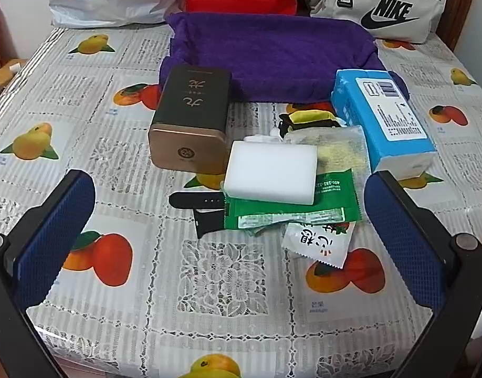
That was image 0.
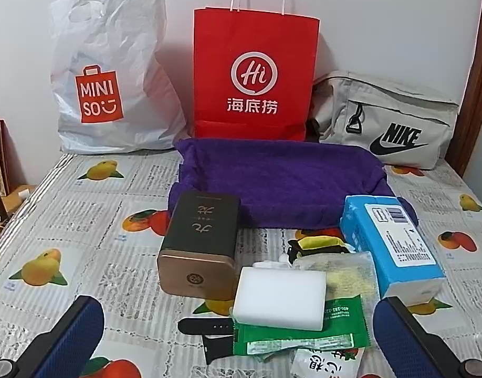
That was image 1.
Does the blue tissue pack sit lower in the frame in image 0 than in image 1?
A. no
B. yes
A
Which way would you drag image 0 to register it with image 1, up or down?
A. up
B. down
B
